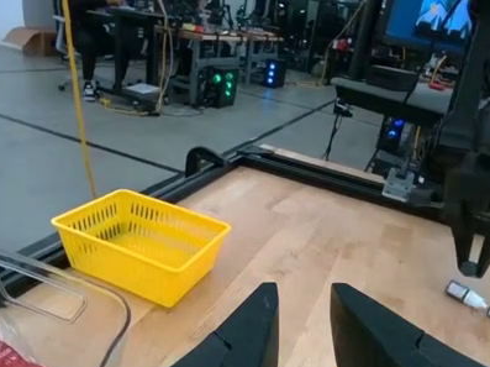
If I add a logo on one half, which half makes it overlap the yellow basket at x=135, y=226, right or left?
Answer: left
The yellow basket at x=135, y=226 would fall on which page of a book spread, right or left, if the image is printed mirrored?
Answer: right
